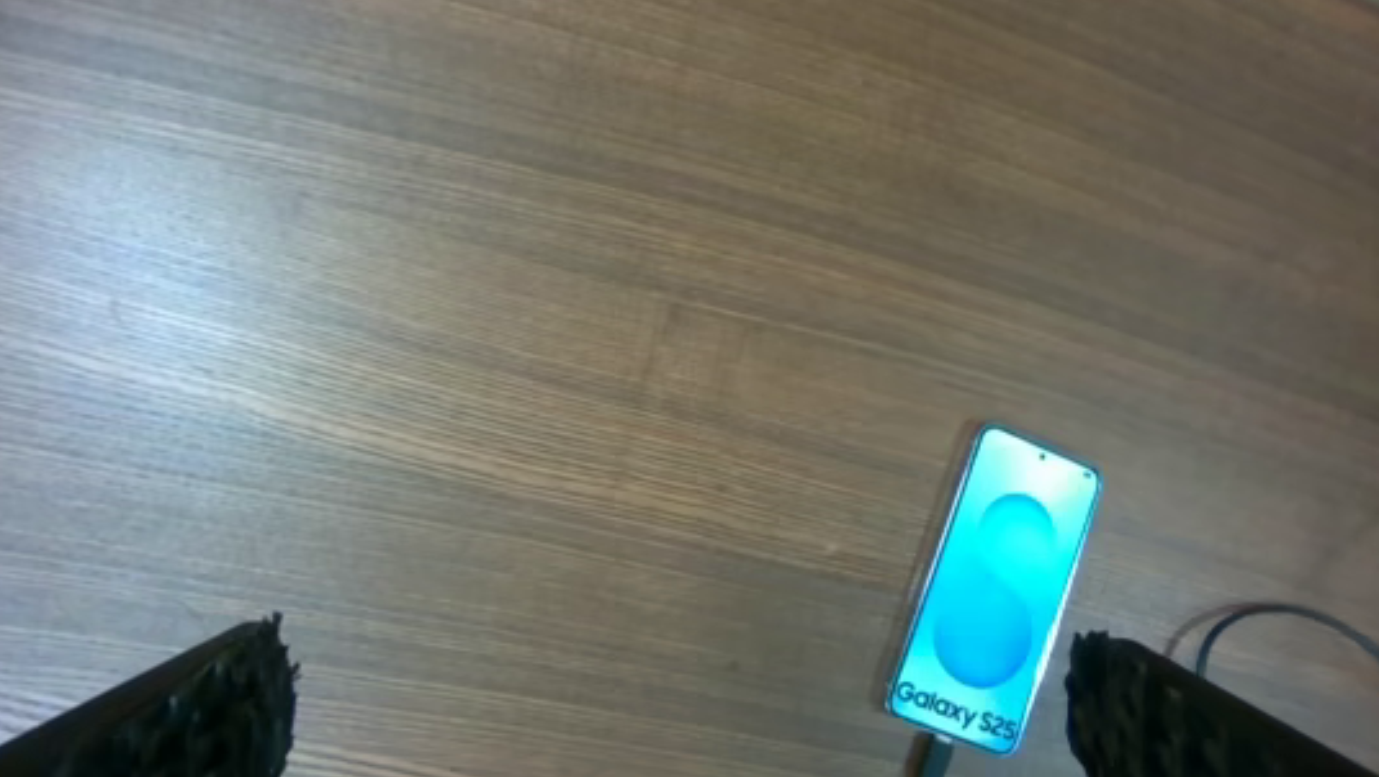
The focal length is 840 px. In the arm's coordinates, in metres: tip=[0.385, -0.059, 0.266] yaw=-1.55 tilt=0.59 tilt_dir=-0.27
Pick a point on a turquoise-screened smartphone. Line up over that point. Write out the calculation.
Turquoise-screened smartphone: at (1025, 492)
Spot straight below the gripper: (575, 522)
Gap right in the image ≈ 0.217 m
Gap up in the image ≈ 0.014 m
Image right, in the arm's axes = (cos(yaw), sin(yaw)) = (cos(-1.55), sin(-1.55)) = (0.021, -1.000)
Image up, in the arm's axes = (-sin(yaw), cos(yaw)) = (1.000, 0.021)
Move = gap right × image right + gap up × image up = 0.217 × (0.021, -1.000) + 0.014 × (1.000, 0.021) = (0.019, -0.217) m
Target = tip + move = (0.385, -0.059) + (0.019, -0.217) = (0.404, -0.276) m
Distance to move = √(0.019² + (-0.217)²) = 0.218 m
Lined up to begin with (within 0.02 m)? 0.218 ≥ 0.02, so no
